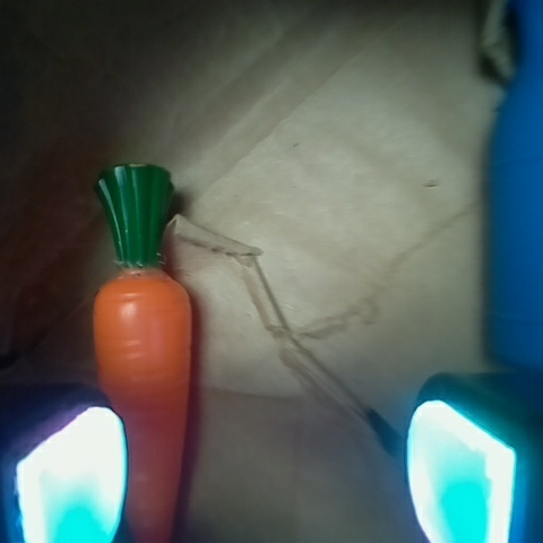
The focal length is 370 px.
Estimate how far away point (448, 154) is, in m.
0.12
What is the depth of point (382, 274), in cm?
11.8
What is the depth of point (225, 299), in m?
0.13
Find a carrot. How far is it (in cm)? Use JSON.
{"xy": [140, 316], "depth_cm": 10.8}
